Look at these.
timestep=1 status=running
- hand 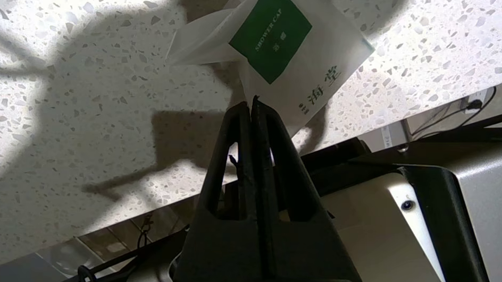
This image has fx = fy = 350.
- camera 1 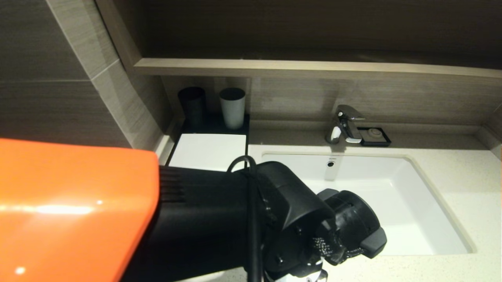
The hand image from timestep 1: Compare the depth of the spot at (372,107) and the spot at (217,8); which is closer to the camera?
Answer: The spot at (217,8).
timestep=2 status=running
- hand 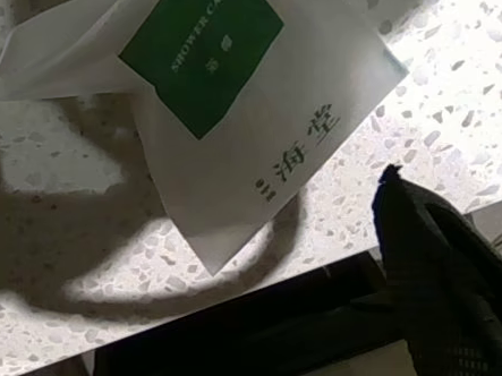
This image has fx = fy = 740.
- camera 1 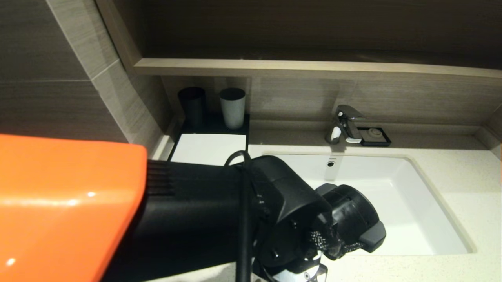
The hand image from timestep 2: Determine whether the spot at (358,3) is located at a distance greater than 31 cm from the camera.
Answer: No.
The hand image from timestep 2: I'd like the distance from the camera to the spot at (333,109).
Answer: 17 cm.
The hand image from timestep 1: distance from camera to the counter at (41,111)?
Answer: 17 cm.
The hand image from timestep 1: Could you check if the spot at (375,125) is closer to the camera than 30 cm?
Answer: Yes.
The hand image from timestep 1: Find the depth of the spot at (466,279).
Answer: 33 cm.
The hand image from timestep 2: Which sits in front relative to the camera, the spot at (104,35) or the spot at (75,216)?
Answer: The spot at (104,35).
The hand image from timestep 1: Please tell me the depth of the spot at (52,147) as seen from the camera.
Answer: 19 cm.
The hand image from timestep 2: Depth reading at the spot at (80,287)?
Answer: 20 cm.
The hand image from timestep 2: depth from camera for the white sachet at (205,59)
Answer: 14 cm.
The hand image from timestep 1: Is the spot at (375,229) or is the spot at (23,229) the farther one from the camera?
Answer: The spot at (375,229).
